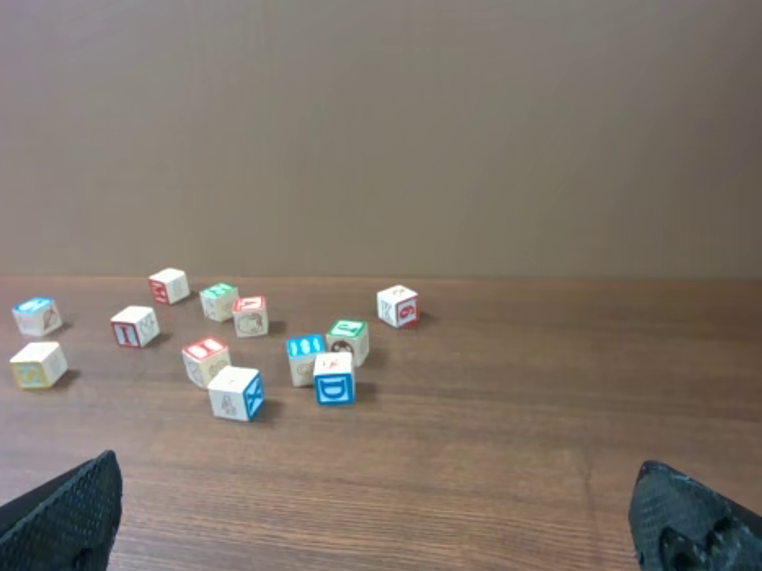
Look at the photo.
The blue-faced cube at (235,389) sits 12.6 inches from the gripper's fingertips.
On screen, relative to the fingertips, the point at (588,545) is lower.
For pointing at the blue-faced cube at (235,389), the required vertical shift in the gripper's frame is down.
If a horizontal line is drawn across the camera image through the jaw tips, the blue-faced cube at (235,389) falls above it.
